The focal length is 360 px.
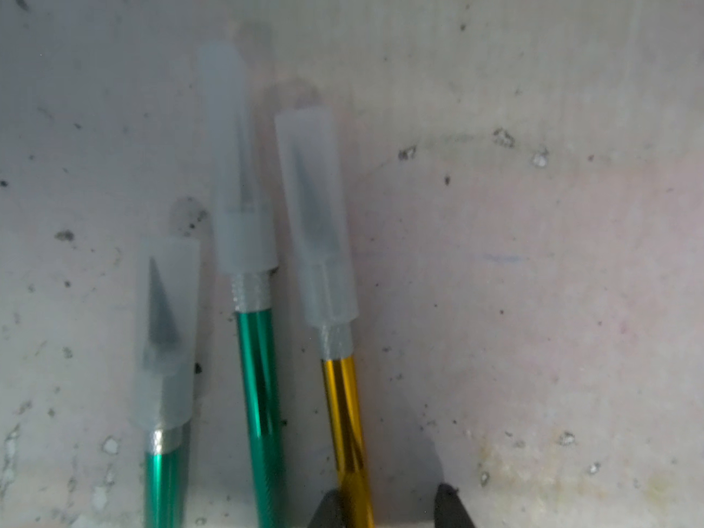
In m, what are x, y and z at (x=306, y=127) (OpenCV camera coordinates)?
(-0.009, -0.027, 0.081)

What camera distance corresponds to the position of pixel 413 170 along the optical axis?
0.080 m

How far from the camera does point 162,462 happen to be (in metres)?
0.092

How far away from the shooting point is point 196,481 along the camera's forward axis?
3.74 inches

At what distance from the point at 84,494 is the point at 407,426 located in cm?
8.6

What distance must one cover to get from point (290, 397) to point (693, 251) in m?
0.099

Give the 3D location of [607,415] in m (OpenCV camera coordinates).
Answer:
(0.063, 0.035, 0.082)

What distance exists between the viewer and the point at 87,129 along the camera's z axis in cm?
8.7

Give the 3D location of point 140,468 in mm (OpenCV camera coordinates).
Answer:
(-53, 49, 97)

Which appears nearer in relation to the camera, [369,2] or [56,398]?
[369,2]

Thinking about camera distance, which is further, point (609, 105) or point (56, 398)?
point (56, 398)

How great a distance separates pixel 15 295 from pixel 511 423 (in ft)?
0.400

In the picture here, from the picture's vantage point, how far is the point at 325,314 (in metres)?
0.085

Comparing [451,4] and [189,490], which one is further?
[189,490]

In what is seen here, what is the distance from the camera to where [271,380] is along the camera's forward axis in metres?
0.088

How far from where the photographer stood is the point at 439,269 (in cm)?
8.2

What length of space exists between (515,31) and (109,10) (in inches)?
3.26

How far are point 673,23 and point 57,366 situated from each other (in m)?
0.155

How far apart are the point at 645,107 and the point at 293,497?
4.61 inches

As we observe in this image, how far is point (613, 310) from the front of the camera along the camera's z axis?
0.079m

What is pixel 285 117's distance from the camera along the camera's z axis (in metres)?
0.081
